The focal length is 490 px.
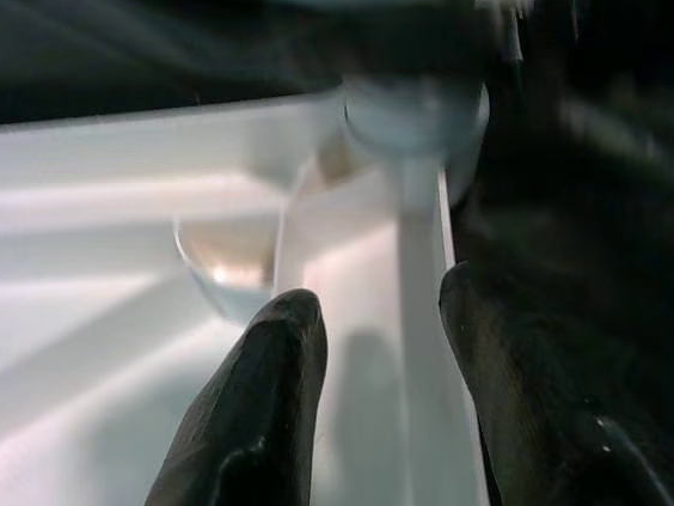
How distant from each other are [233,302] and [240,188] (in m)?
0.052

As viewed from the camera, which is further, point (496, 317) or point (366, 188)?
point (366, 188)

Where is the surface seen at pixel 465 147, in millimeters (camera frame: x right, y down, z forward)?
(46, -38, 172)

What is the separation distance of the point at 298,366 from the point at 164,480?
2.3 centimetres

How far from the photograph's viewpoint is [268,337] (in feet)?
0.248

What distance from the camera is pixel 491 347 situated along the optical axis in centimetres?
7.5

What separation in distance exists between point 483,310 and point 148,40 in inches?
10.34

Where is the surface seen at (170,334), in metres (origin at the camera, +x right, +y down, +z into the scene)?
(-0.061, 0.030, 0.178)

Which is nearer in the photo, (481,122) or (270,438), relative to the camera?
(270,438)

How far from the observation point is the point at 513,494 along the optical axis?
7.1cm

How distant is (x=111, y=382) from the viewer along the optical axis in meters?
0.171

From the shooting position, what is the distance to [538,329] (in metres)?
0.070

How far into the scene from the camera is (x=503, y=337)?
0.072 metres

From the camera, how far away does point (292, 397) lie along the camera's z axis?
0.068m

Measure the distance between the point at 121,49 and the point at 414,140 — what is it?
0.193m

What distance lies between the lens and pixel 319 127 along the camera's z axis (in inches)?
7.47

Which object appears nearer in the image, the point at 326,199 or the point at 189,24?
the point at 326,199

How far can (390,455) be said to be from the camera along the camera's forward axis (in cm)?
14.5

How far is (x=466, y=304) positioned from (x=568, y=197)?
0.137 metres

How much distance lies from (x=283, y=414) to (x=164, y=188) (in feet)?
0.543

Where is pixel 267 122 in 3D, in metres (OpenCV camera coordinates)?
(-0.028, -0.052, 0.192)

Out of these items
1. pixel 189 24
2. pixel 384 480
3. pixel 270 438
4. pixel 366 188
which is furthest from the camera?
pixel 189 24

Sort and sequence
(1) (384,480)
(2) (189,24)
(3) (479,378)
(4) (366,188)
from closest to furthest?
1. (3) (479,378)
2. (1) (384,480)
3. (4) (366,188)
4. (2) (189,24)
